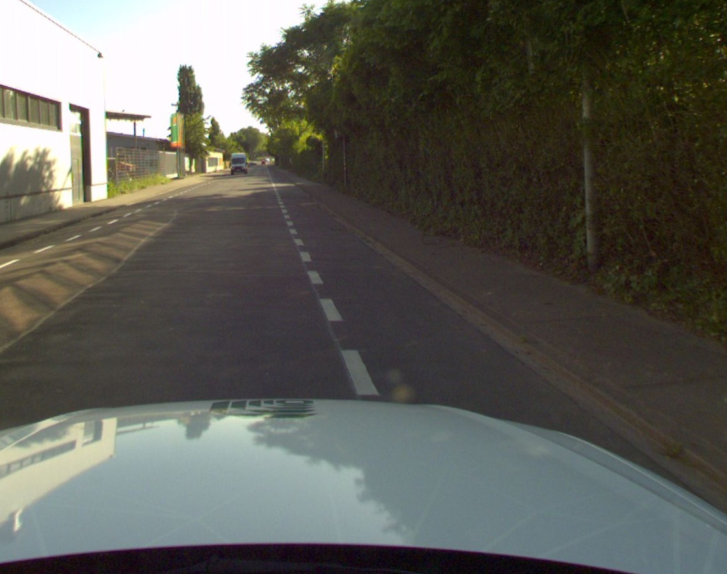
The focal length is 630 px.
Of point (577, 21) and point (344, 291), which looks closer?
point (577, 21)

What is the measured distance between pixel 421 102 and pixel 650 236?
6.68 meters

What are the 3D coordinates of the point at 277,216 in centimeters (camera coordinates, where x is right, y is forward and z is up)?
(-236, 1678, 185)

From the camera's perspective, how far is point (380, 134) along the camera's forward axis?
17.9 meters

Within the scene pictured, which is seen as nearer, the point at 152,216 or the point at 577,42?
the point at 577,42

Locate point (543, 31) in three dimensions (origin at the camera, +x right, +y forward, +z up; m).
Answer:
(2.05, 7.37, 2.92)

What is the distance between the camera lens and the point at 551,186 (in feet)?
29.0

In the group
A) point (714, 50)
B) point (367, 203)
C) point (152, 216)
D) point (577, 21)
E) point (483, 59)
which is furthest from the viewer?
point (367, 203)

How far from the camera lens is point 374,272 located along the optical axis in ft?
28.2

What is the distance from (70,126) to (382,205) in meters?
14.1

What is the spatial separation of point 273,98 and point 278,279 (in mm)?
25947

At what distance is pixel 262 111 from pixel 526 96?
27.7m

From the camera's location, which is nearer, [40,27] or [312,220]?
[312,220]

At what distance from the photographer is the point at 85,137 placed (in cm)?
2682

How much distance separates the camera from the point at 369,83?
45.9 feet

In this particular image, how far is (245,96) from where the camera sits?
1318 inches

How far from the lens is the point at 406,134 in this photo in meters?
16.1

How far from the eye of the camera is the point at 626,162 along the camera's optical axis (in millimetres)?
7037

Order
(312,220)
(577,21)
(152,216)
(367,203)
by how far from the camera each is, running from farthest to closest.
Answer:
(367,203)
(152,216)
(312,220)
(577,21)

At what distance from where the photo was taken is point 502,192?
1012cm

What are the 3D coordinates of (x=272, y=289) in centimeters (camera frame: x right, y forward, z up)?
(-109, 737, -2)

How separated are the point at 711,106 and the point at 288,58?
25717 mm

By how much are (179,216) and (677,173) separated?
12.2m
